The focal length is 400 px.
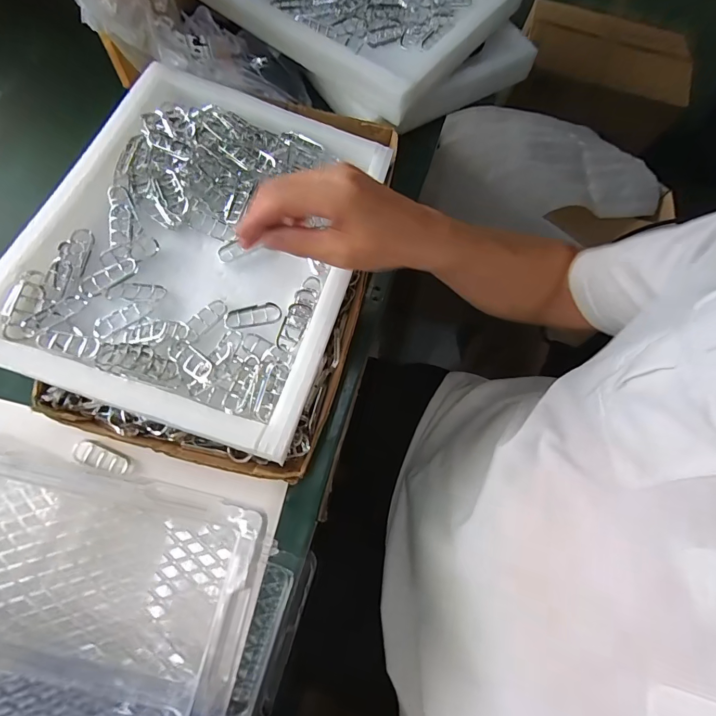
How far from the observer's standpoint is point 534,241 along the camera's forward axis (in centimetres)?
40.5

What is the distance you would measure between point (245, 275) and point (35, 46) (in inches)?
24.20

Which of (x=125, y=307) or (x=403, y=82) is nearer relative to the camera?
(x=125, y=307)

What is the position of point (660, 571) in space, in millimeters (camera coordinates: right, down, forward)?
(177, 124, 247)

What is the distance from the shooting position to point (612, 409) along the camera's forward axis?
0.30m

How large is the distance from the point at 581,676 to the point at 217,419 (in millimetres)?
302

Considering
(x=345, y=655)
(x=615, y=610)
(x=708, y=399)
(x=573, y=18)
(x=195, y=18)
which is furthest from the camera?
(x=573, y=18)

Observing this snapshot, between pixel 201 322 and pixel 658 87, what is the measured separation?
1.53m

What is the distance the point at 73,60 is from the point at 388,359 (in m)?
0.72

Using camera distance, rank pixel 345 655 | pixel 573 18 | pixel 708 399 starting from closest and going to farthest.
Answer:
pixel 708 399
pixel 345 655
pixel 573 18

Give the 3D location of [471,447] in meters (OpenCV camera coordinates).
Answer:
(0.129, 0.101, 0.469)

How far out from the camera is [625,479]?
279 mm

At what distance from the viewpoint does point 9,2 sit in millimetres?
536

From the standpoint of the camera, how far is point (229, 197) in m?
0.39

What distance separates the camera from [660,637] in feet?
0.79

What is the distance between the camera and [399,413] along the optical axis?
674 millimetres

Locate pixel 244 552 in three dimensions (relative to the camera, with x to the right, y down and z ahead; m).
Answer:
(-0.079, 0.134, 0.286)

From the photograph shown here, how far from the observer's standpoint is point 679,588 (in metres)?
0.24

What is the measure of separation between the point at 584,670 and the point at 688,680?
0.211 ft

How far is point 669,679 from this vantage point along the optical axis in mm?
233

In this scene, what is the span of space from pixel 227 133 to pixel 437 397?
0.43m

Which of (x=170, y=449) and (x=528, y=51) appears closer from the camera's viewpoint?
(x=170, y=449)

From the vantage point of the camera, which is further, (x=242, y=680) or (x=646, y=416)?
(x=242, y=680)
